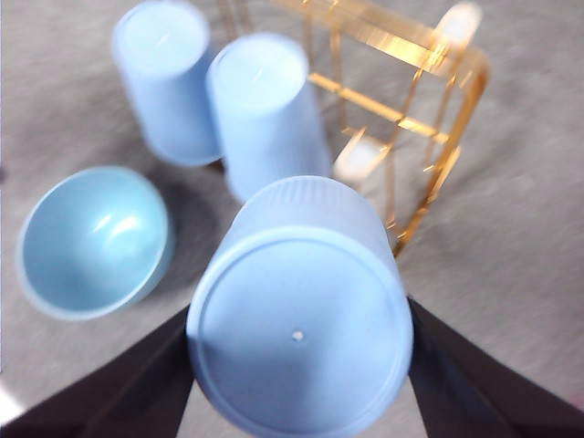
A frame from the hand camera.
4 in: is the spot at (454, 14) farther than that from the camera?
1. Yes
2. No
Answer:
1.
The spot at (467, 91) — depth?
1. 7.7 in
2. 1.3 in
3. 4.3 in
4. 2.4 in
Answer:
1.
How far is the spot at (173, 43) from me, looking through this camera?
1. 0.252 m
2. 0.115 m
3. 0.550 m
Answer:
1.
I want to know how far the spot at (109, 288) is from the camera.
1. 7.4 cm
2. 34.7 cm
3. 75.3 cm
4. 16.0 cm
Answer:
2.
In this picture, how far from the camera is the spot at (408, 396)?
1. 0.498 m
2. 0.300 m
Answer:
2.
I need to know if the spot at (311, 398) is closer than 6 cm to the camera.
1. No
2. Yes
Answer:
1.
